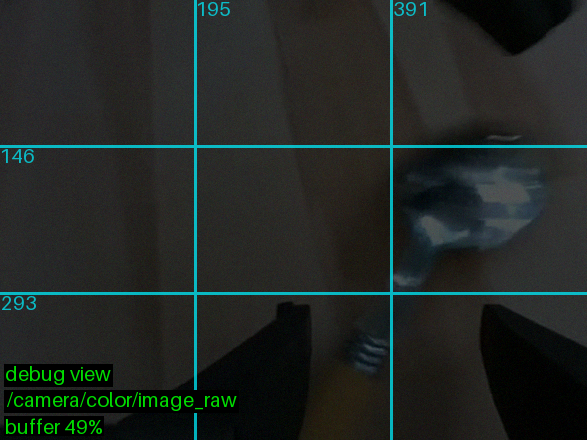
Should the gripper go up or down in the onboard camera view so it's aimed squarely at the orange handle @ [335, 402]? down
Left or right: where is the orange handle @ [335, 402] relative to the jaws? left
